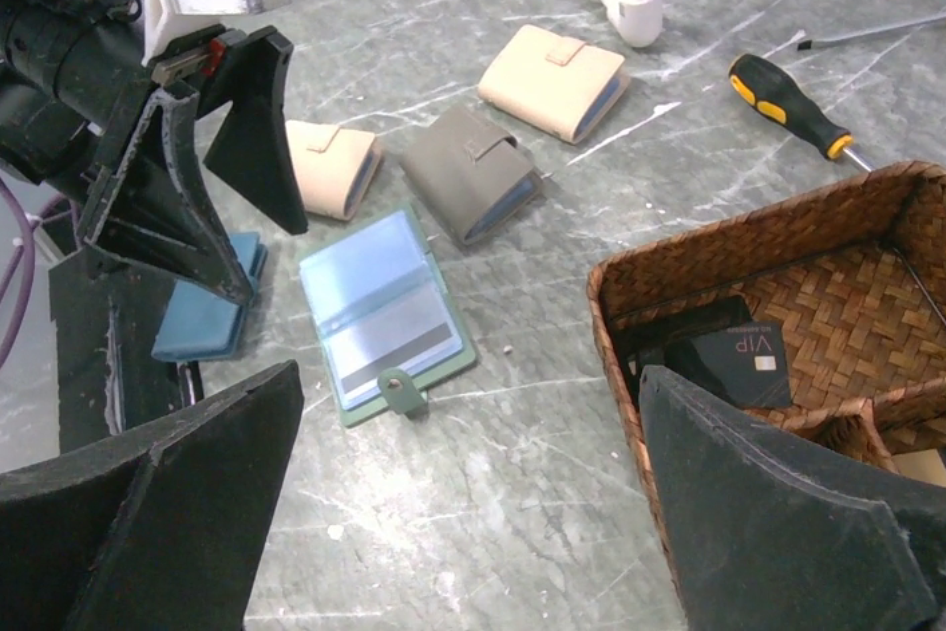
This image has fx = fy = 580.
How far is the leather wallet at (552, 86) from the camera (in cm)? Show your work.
True size ≈ 8.1 cm
Opposite edges: (533, 125), (575, 39)
Size in pixels = √((575 - 533)² + (125 - 39)²) = 96 px
Distance from the camera = focal length × true size / size in pixels = 580 × 8.1 / 96 = 48.9 cm
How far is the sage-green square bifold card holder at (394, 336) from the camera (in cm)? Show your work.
True size ≈ 10.1 cm
Opposite edges: (322, 344), (447, 294)
Size in pixels = √((447 - 322)² + (344 - 294)²) = 135 px
Distance from the camera = focal length × true size / size in pixels = 580 × 10.1 / 135 = 43.4 cm
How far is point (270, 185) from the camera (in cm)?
37.9
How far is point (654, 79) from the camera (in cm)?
46.8
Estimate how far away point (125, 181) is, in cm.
27.6
